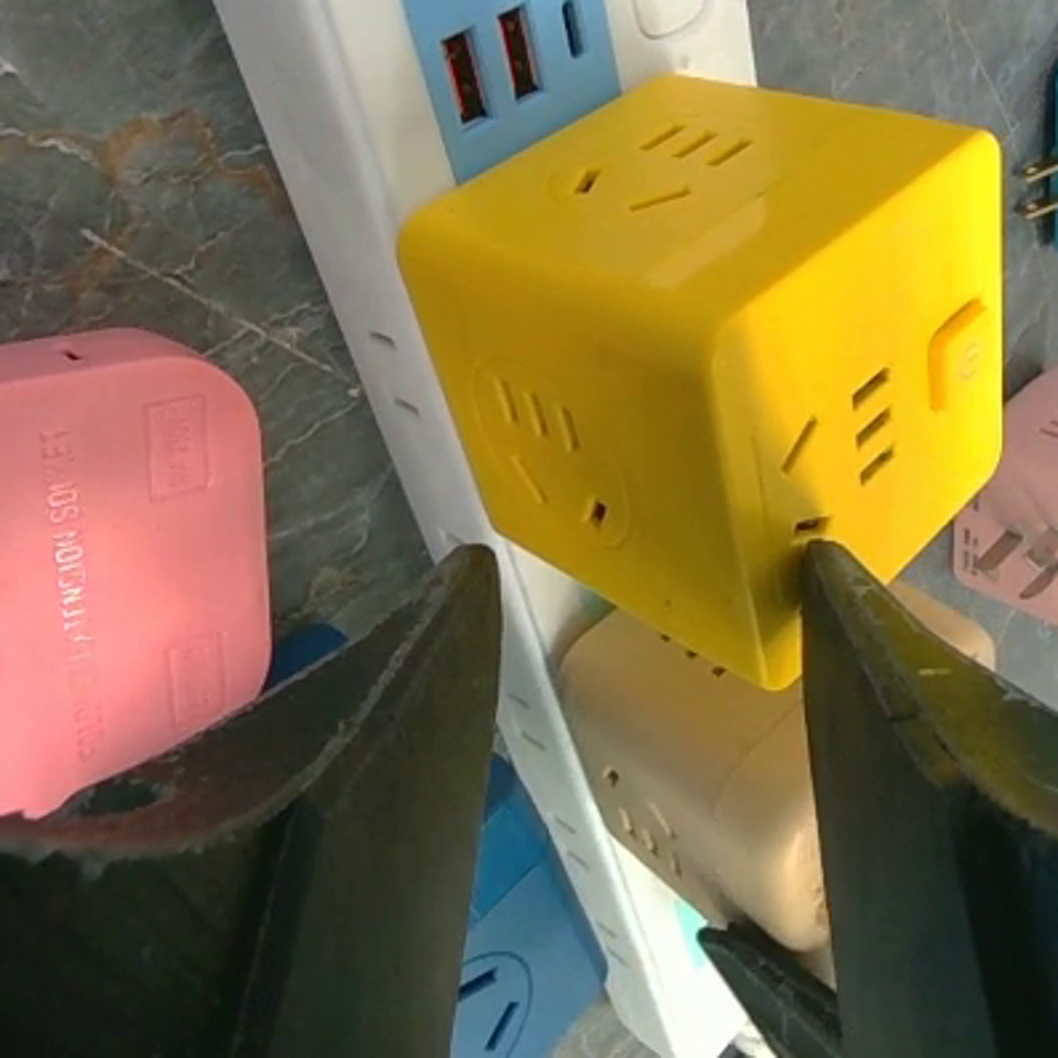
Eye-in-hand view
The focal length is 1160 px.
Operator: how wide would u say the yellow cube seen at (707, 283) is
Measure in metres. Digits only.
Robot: 0.079
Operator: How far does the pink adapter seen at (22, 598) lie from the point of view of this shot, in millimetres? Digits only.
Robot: 149
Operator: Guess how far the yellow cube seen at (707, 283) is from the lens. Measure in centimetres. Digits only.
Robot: 12.8
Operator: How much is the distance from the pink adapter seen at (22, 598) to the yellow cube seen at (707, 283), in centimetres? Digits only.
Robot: 9.8
